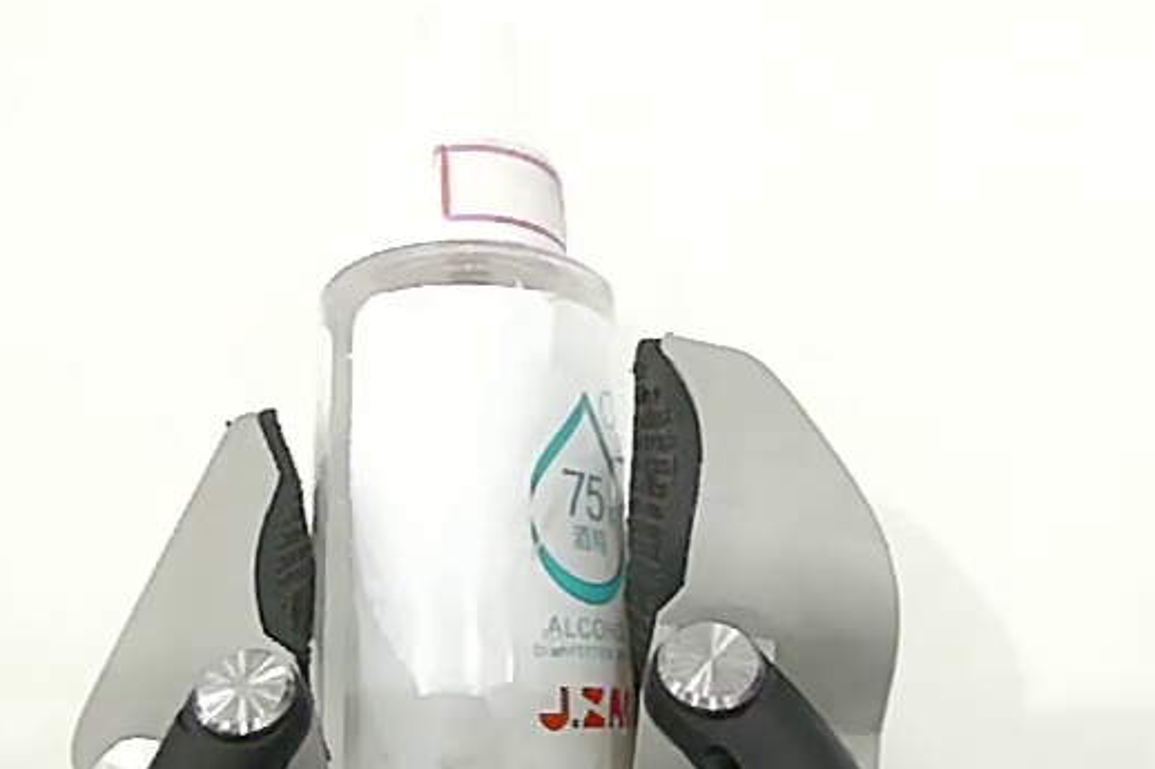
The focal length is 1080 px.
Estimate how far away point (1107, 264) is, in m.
0.156
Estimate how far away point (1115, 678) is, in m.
0.132
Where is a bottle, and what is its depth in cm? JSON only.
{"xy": [471, 429], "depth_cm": 10.2}
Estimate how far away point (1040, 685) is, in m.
0.135
